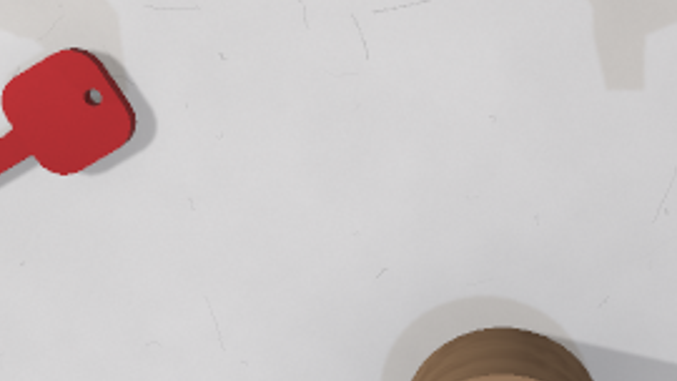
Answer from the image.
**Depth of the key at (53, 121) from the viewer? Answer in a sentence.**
From the viewpoint of this photo, the key at (53, 121) is 24.4cm away.

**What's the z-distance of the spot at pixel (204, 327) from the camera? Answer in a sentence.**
The z-distance from the camera to the spot at pixel (204, 327) is 25.7cm.

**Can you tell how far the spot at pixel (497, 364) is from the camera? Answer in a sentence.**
The camera sees the spot at pixel (497, 364) at a depth of 22.5cm.

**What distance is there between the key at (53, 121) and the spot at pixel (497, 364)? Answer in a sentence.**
Taking depth into account, the key at (53, 121) and the spot at pixel (497, 364) are 11.5cm apart.

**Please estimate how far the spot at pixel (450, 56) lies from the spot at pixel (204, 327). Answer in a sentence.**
The vector from the spot at pixel (450, 56) to the spot at pixel (204, 327) has a length of 9.1cm.

